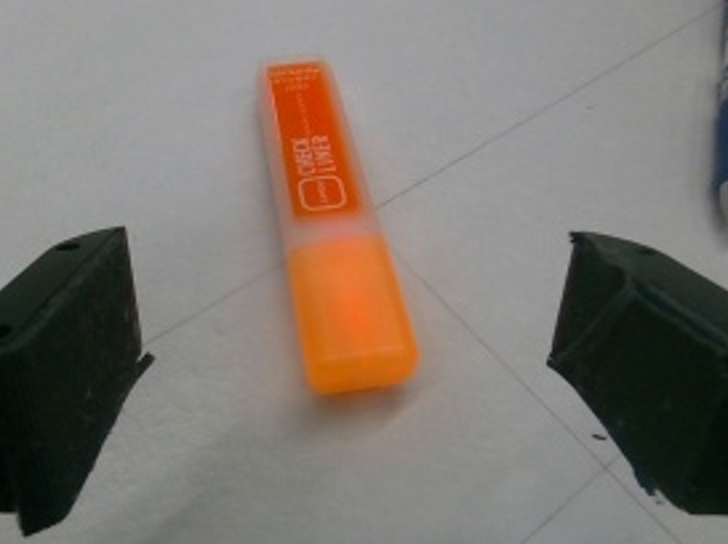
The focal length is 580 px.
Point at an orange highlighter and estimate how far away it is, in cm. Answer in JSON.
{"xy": [350, 313], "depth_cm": 13.5}
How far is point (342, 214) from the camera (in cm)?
15.0
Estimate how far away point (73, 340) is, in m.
0.08
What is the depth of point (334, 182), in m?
0.15
